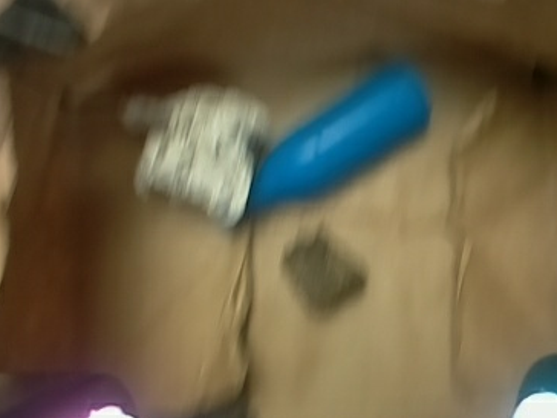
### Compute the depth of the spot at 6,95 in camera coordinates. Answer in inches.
6.1

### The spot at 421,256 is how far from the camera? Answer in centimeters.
24.7

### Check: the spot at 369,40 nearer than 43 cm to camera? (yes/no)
Yes.

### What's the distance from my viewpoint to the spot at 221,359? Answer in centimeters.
23.2

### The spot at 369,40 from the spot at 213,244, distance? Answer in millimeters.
126

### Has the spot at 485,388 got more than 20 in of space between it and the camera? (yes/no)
No.

